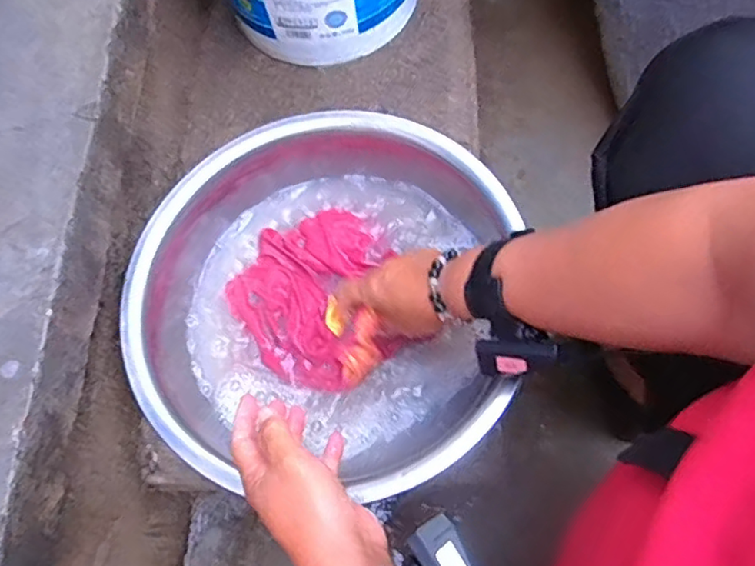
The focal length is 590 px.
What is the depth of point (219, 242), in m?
0.54
